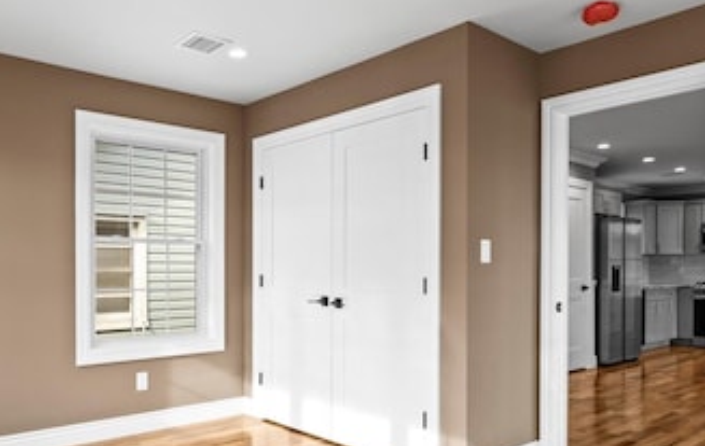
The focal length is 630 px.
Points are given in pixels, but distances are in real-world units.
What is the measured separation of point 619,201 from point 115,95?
6954mm

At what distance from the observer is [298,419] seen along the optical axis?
435 centimetres

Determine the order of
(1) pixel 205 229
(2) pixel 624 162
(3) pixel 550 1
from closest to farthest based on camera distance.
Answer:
1. (3) pixel 550 1
2. (1) pixel 205 229
3. (2) pixel 624 162

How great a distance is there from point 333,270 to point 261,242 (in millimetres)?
827

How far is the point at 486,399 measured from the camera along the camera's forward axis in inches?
135

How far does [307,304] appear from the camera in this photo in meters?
4.34

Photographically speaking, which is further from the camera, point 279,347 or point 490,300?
point 279,347

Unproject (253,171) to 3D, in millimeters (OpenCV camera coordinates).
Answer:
(-777, -386, 4839)

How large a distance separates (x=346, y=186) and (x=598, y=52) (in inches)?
62.6

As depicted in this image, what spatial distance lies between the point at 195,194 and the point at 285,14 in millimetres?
1882

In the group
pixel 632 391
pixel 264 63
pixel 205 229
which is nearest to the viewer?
pixel 264 63

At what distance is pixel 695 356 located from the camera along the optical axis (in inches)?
328

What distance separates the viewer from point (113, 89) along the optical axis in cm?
420

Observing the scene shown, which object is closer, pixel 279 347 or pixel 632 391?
pixel 279 347

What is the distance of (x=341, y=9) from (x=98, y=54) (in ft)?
5.12

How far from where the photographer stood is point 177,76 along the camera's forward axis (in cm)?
423

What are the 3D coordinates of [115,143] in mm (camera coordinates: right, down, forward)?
(-1658, -547, 4313)

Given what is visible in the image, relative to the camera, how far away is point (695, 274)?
9925 millimetres

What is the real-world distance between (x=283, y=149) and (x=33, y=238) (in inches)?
70.6

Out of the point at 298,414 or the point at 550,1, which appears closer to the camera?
the point at 550,1

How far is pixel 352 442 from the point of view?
394 centimetres

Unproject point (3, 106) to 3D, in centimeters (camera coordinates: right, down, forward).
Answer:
(-211, -70, 369)

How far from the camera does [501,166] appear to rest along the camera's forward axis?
3.63 m
